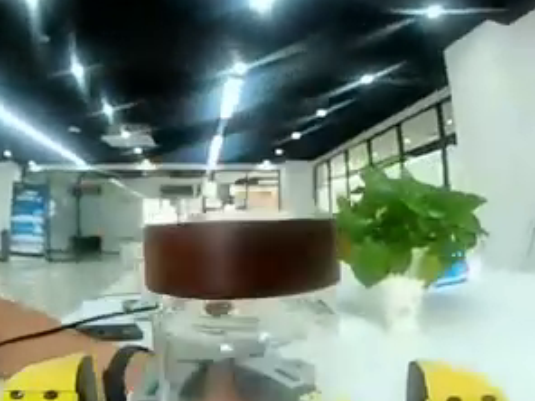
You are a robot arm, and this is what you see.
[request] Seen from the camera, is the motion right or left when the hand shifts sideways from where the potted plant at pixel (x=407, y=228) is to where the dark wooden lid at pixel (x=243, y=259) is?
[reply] Left
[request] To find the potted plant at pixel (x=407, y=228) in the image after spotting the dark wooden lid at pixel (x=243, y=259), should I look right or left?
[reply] Right
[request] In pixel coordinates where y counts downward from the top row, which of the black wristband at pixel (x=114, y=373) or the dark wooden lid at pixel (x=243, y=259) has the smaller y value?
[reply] The dark wooden lid
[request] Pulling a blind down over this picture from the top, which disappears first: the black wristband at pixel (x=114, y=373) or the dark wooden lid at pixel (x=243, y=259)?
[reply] The dark wooden lid
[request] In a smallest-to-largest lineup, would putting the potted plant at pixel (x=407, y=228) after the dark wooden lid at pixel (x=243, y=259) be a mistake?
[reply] No
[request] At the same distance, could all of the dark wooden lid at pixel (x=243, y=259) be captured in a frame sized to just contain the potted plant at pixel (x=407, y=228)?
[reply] Yes
